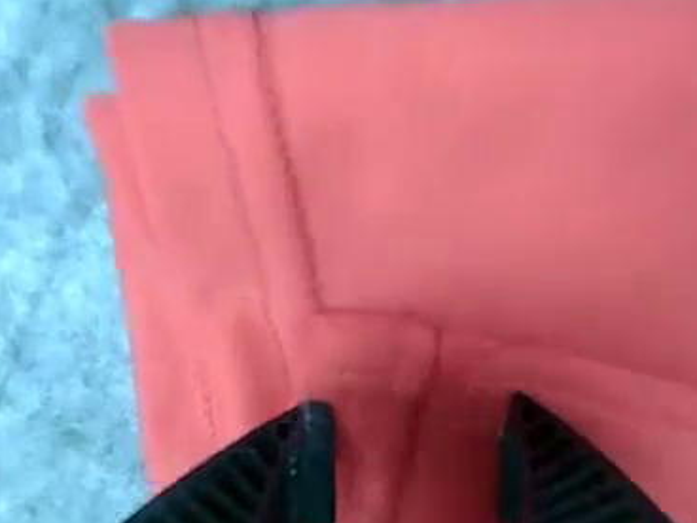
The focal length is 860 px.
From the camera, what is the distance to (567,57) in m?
0.107

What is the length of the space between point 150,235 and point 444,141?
41 millimetres

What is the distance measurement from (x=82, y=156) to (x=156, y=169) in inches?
0.45

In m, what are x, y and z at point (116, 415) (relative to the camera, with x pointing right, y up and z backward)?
(-0.035, -0.023, -0.130)

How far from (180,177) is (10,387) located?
0.145ft

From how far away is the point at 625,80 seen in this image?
0.108 meters

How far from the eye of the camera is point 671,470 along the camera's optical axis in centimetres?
12.1

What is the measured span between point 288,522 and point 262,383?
1.9 centimetres

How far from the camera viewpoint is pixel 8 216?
12.0 centimetres

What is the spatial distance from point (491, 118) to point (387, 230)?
0.020 meters

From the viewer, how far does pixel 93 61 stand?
11.3 centimetres

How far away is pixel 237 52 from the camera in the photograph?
109 millimetres

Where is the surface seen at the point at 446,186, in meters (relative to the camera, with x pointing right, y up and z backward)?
(0.013, 0.010, -0.113)

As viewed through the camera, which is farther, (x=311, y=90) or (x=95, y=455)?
(x=95, y=455)

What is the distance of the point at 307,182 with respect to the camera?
11.3cm

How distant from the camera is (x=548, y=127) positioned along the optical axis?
0.110 m

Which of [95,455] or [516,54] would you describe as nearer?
[516,54]

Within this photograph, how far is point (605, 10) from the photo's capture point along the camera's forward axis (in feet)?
0.351

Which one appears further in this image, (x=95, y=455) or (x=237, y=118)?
(x=95, y=455)

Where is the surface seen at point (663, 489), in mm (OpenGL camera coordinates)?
(45, -33, -121)
